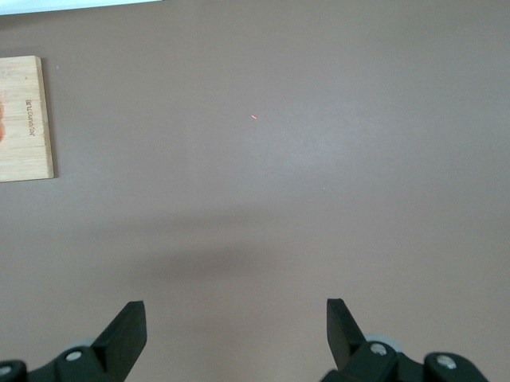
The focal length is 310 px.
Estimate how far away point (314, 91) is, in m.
0.597
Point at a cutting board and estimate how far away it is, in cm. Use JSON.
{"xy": [25, 149], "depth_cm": 60.2}
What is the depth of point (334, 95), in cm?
59.6
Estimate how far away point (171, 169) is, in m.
0.613
